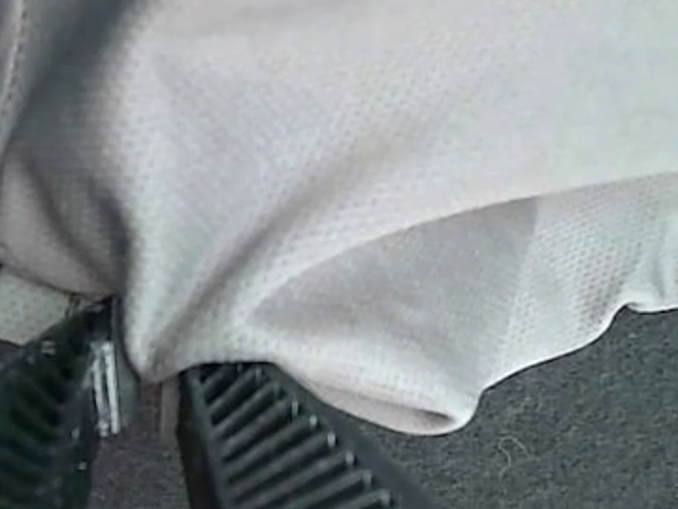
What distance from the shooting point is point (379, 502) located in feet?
0.31

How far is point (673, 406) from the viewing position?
0.850 feet

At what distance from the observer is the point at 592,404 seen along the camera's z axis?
25.3 cm

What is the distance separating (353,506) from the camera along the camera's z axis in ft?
0.30

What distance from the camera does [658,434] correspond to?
0.26 meters

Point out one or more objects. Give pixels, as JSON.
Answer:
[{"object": "grey shirt", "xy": [388, 65]}]

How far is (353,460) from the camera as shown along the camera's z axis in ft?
0.32

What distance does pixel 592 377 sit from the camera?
248 millimetres

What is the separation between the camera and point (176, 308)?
0.12 m
